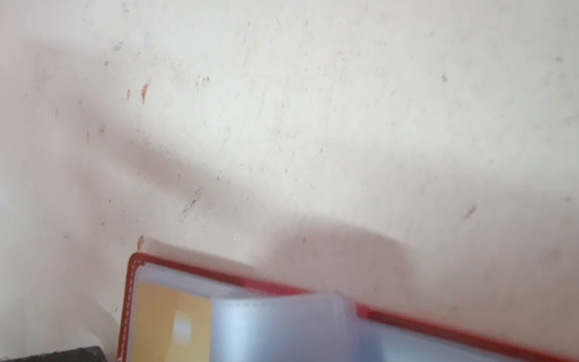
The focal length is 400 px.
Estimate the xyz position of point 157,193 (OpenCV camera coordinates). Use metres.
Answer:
(-0.055, 0.005, 0.161)

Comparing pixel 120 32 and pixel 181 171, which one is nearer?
pixel 181 171

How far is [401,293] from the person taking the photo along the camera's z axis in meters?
0.10

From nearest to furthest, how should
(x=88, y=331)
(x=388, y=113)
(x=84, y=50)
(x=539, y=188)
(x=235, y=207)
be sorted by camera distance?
(x=539, y=188)
(x=388, y=113)
(x=235, y=207)
(x=88, y=331)
(x=84, y=50)

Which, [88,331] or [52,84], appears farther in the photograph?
[52,84]

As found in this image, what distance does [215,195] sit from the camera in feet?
0.46

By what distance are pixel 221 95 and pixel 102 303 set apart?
4.12 inches

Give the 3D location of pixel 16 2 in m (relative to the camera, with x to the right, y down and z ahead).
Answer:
(-0.192, -0.118, 0.277)

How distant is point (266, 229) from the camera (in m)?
0.13

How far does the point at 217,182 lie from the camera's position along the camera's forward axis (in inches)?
5.58

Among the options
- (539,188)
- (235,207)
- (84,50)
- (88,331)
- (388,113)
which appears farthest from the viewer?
(84,50)

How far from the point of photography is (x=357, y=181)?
0.366 feet

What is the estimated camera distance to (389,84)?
0.360 ft

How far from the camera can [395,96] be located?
108 mm

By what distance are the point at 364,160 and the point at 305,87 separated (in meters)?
0.03

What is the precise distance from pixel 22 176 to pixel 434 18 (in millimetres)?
246

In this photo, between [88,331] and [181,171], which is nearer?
[181,171]

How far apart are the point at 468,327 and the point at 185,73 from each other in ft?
0.42

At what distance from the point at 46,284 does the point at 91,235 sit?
0.05 metres

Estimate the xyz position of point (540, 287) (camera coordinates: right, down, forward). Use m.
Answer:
(0.052, 0.021, 0.086)

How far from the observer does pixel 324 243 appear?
4.53 inches

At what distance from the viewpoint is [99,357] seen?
16.2 cm

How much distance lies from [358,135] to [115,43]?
0.14 meters
